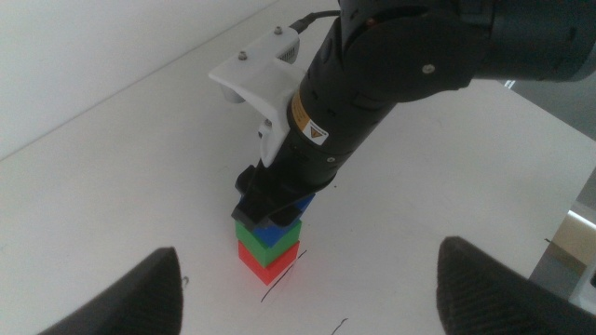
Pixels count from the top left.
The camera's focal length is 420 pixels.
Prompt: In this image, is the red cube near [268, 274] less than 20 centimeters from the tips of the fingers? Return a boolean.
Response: false

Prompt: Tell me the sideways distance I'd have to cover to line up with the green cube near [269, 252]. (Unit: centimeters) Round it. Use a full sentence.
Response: The sideways correction needed to align the end effector with the green cube near [269, 252] is 3 centimeters to the left.

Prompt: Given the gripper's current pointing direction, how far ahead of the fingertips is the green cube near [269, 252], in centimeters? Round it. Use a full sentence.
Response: Projected onto the approach axis, the distance from the fingertips to the green cube near [269, 252] comes to 27 centimeters.

